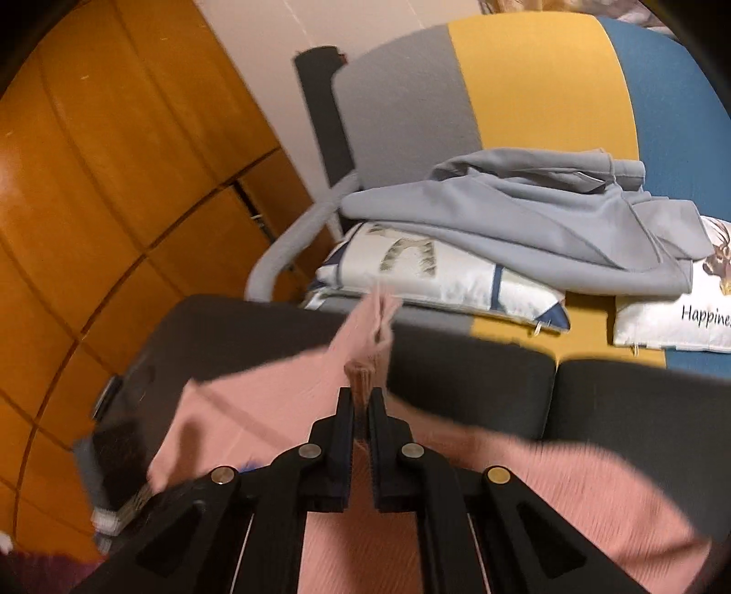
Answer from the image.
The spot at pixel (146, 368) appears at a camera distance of 52 centimeters.
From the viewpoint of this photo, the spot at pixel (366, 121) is 63 centimeters away.
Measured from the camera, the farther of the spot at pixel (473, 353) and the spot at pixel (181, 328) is the spot at pixel (181, 328).
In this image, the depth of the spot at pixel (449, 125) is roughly 51 centimeters.
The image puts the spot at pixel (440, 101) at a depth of 48 centimeters.
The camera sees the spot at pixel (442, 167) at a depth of 56 centimeters.
